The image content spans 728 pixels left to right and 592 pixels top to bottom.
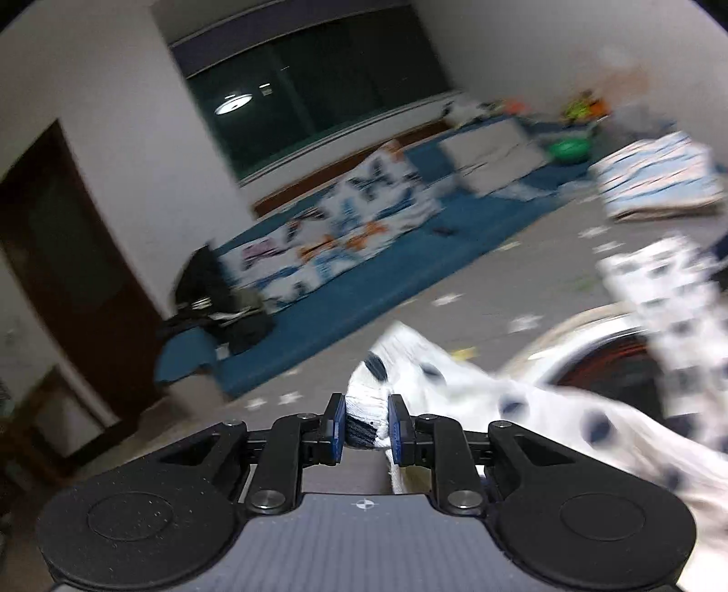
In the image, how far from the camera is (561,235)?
38.2 cm

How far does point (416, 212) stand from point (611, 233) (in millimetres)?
1435

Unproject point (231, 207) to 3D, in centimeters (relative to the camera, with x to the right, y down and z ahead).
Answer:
(-74.9, -62.4, 172.2)

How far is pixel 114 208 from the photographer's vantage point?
4.746ft

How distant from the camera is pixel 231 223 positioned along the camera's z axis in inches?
69.06

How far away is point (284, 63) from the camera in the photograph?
6.592ft

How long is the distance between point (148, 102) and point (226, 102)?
2.661 feet

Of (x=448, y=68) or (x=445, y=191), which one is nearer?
(x=445, y=191)

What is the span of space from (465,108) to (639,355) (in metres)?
2.225

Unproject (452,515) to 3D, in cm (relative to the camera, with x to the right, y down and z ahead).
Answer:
(1.7, 3.8, 5.6)

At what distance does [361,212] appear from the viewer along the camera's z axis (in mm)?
1672

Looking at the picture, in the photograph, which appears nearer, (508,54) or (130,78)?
(130,78)

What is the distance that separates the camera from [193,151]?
151.9 centimetres

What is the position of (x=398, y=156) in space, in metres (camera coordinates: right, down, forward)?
(0.174, -0.879, 1.679)

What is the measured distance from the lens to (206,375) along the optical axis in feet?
3.574

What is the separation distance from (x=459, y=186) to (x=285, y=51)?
1.742 meters

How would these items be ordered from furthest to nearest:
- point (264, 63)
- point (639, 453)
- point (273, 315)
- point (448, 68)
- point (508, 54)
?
1. point (448, 68)
2. point (264, 63)
3. point (508, 54)
4. point (273, 315)
5. point (639, 453)

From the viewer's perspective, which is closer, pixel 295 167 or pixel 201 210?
pixel 201 210

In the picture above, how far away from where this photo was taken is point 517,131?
1.756 metres

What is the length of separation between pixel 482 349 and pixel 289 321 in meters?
1.138

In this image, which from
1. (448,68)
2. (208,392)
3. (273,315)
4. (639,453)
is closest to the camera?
(639,453)

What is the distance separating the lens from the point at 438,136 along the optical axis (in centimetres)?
186.3

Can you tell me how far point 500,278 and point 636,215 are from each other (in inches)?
9.16
